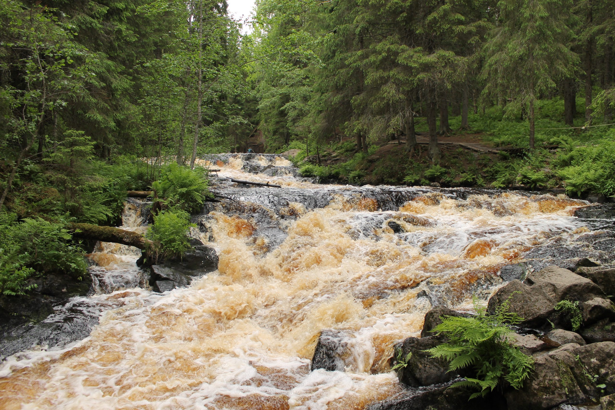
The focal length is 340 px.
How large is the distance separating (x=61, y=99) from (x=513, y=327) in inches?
494

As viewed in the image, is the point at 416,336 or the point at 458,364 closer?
the point at 458,364

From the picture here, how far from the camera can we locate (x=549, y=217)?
1001cm

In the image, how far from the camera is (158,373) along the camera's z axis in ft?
14.7

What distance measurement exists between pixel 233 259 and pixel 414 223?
18.2 feet

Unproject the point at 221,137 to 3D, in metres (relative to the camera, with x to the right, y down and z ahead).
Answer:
(-4.45, -3.49, 17.28)

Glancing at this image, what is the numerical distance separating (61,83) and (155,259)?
4.01m

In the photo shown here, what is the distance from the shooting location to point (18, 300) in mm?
5613

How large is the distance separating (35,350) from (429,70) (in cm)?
1618

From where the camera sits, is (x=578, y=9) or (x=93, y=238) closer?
(x=93, y=238)

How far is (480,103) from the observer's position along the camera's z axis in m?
17.3

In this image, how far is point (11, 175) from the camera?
20.2ft

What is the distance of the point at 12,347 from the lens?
16.3 feet

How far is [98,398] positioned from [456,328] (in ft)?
13.8

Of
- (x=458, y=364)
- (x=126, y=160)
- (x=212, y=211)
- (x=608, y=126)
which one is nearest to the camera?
(x=458, y=364)

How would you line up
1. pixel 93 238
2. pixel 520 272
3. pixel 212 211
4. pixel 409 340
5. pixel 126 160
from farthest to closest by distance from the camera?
pixel 126 160
pixel 212 211
pixel 93 238
pixel 520 272
pixel 409 340

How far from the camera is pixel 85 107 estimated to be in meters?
11.6

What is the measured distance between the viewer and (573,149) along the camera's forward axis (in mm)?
14062

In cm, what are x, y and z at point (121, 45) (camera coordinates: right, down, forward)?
(-792, -682, 1430)

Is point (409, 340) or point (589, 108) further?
point (589, 108)

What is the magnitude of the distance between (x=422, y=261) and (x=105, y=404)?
621 centimetres

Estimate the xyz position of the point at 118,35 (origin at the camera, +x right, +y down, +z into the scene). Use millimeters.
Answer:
(-7698, -6919, 13648)

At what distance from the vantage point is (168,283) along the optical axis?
7297mm
